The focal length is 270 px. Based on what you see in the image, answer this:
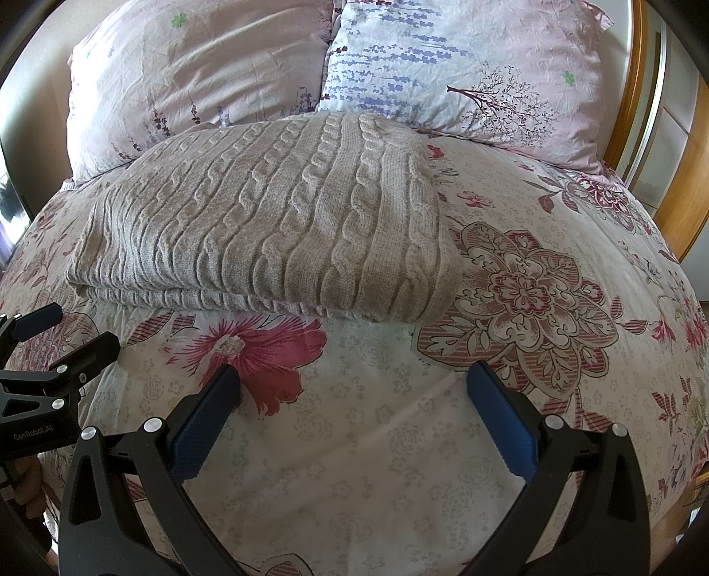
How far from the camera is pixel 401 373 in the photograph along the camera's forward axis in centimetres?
10.5

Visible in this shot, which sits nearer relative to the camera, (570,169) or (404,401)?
(404,401)

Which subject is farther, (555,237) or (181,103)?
(181,103)

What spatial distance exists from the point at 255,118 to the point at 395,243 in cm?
30.6

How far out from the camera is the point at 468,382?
10.0 cm

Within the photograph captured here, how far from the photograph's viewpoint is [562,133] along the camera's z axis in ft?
0.705

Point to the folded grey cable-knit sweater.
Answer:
(275, 231)

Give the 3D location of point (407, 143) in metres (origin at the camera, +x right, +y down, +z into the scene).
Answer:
(0.032, -0.086, 0.145)

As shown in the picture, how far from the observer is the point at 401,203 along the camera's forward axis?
114 millimetres

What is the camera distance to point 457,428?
8.8cm

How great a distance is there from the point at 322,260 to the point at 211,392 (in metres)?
0.061

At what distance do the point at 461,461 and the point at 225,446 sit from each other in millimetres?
90

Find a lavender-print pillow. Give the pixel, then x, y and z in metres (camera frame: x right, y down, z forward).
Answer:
(465,67), at (0.122, -0.240, 0.205)

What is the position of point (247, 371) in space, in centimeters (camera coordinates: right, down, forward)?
(-4.6, 3.6, 10.8)

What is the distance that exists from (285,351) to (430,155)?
22.8cm

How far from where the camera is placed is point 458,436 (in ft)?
0.282

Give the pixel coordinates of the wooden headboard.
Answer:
[638, 111]

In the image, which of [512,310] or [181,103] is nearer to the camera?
[512,310]

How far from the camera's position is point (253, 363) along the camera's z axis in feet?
0.362

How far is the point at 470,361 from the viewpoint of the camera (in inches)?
4.30
